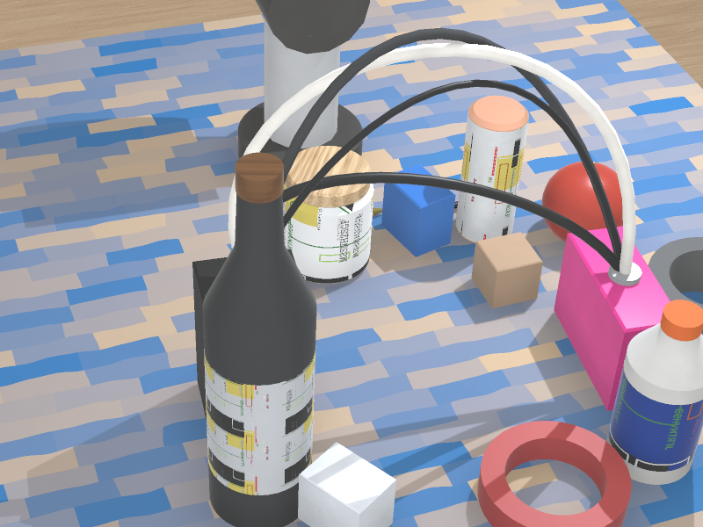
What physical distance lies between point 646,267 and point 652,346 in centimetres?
13.1

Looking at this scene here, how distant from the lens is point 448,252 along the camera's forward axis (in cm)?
128.3

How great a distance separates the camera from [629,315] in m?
1.091

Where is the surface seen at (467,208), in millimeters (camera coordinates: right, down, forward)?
(105, -50, 1271)

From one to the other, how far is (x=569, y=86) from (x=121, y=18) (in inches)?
75.88

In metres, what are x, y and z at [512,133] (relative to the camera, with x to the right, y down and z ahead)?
(0.139, -0.112, 1.210)

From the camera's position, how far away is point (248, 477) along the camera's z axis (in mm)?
990

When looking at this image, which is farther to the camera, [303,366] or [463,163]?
[463,163]

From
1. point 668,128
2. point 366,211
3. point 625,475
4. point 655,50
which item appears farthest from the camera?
point 655,50

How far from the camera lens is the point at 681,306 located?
1.016 m

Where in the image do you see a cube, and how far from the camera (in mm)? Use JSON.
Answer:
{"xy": [506, 270], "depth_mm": 1200}

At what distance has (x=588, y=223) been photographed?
1.250 metres

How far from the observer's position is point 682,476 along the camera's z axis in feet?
3.554

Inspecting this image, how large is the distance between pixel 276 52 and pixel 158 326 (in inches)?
10.93

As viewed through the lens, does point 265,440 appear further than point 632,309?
No

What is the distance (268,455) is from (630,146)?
61.7 centimetres

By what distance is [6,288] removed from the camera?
1.221m

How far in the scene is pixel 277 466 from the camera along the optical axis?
98.6 centimetres

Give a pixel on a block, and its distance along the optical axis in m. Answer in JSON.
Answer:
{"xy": [418, 214], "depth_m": 1.243}
